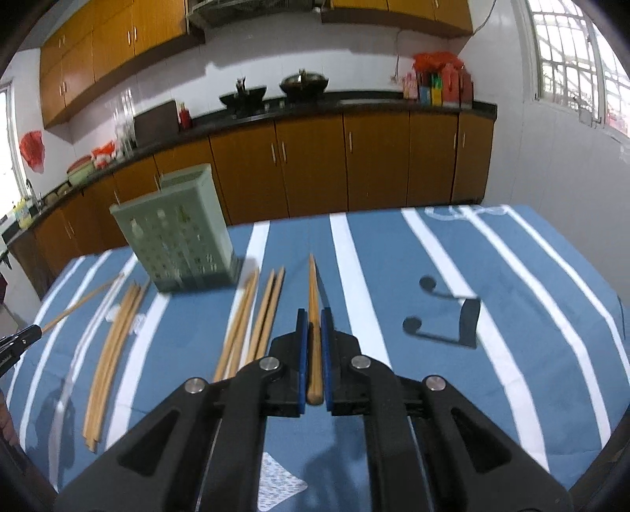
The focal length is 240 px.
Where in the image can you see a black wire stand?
[469, 322]

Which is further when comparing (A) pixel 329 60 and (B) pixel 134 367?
(A) pixel 329 60

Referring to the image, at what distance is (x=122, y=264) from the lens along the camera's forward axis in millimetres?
370

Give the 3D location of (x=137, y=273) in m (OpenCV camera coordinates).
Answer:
(-0.309, 0.030, 0.342)

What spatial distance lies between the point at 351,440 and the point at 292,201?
1.414m

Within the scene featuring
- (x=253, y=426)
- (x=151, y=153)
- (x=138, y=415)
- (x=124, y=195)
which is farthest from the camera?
(x=124, y=195)

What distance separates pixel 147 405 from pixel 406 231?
1.372ft

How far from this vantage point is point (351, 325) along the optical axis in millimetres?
238

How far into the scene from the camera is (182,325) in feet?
0.824

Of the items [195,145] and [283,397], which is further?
[195,145]

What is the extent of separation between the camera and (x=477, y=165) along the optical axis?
1405mm

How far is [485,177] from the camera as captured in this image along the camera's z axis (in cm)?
147.4

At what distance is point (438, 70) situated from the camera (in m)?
1.240

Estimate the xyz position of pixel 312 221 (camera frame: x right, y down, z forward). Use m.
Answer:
(-0.003, -0.061, 0.408)

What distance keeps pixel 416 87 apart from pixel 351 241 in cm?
185.6

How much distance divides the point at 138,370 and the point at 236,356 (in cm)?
12.9

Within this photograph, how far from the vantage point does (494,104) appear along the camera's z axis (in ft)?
3.658

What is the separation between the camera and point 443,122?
1.214 m
